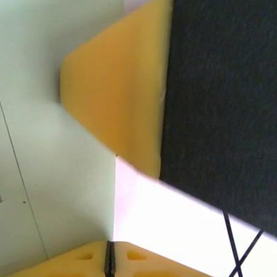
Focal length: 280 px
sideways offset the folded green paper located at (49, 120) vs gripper For the folded green paper located at (49, 120): 1.8 centimetres left.
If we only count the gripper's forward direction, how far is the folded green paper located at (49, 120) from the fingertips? 0.9 centimetres ahead.
